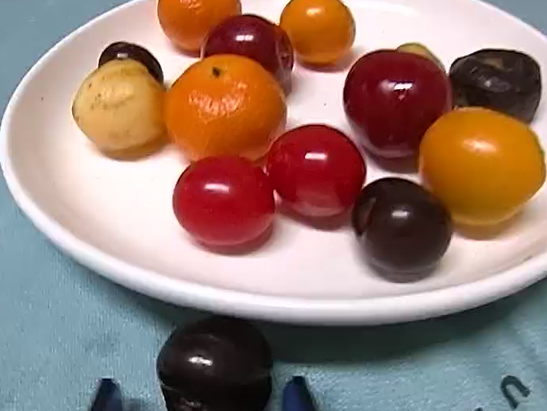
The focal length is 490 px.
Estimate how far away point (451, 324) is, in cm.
13.0
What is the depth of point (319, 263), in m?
0.148
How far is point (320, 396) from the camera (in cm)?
12.6
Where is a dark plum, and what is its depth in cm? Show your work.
Location: (214, 378)
Opposite edges: (159, 380), (272, 380)
Apparent size = 272 - 159 = 113 px
Physical size ≈ 2.7 cm
Distance from the camera = focal length · physical size / apparent size = 490 · 2.7 / 113 = 11.7 cm
